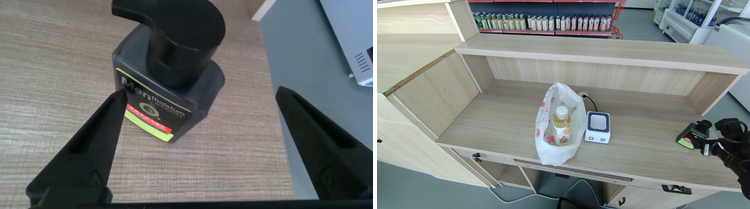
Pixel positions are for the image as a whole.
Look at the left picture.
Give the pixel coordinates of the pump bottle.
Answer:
(169, 75)

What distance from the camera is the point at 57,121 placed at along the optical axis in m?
0.181

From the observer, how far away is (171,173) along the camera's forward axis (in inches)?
7.47

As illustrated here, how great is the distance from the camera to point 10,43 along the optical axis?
0.197 m

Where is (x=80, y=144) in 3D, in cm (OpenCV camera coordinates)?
(-4.4, 1.7, 8.0)

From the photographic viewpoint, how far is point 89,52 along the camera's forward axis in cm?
21.9

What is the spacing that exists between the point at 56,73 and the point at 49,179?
0.171 m

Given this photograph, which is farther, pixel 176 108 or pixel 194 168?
pixel 194 168

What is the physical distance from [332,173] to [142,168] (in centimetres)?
15.3

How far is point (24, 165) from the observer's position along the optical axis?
0.159 meters

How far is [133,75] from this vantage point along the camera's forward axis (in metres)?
0.106

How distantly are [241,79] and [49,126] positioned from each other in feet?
0.753

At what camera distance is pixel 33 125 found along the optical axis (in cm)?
17.4

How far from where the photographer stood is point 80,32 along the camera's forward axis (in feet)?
0.741

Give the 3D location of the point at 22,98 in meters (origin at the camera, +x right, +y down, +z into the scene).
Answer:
(-0.155, -0.005, 0.180)

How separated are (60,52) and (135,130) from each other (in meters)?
0.121

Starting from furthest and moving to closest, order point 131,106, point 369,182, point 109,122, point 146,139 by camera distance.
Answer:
point 146,139
point 131,106
point 109,122
point 369,182

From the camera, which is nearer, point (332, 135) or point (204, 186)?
point (332, 135)
